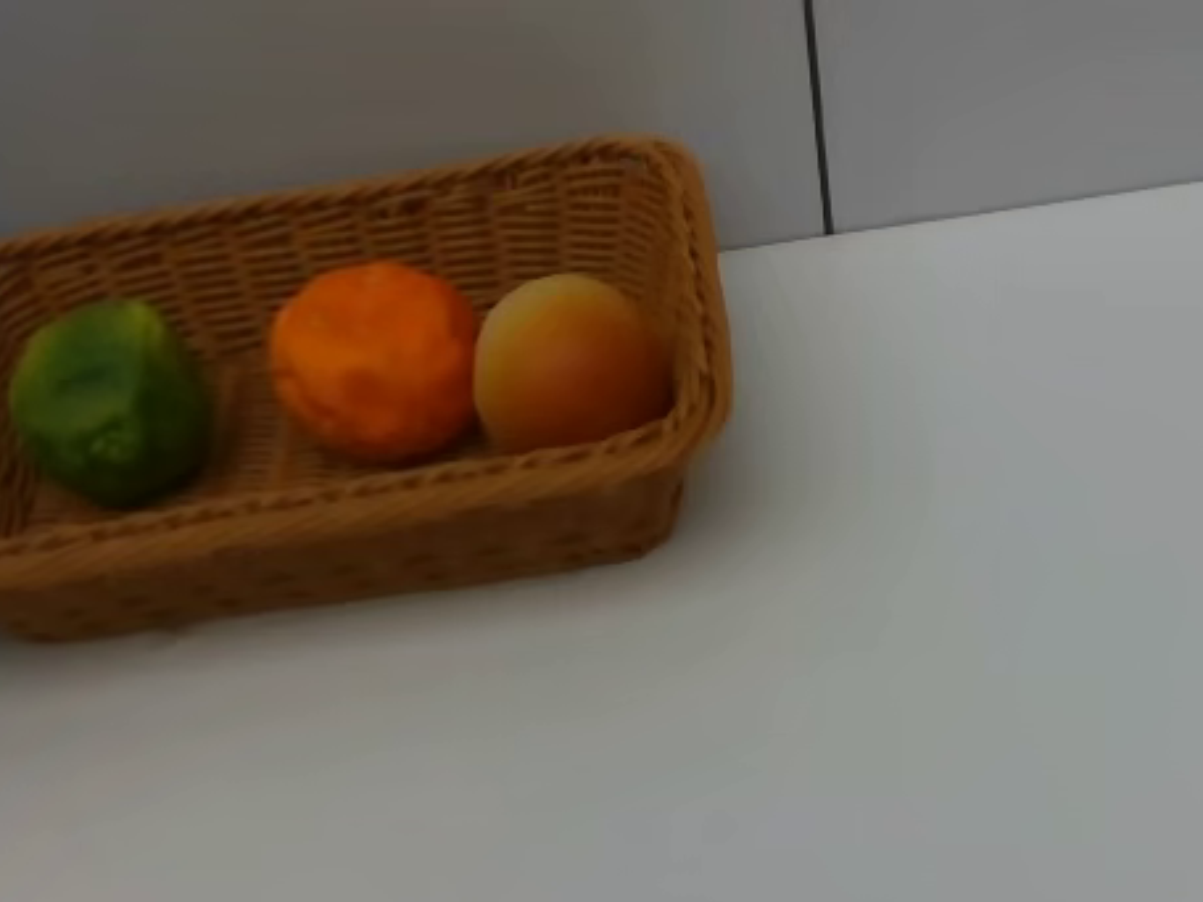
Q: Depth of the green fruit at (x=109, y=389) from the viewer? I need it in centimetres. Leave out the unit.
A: 54.6
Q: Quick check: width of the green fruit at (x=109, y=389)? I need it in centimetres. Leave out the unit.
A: 6.3
